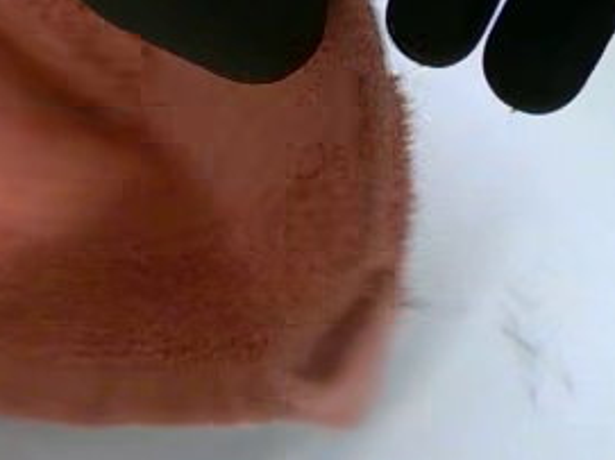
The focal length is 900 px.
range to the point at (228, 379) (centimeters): 24
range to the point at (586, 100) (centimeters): 42
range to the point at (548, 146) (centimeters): 38
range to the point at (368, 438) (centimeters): 26
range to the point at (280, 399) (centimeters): 25
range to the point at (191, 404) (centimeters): 24
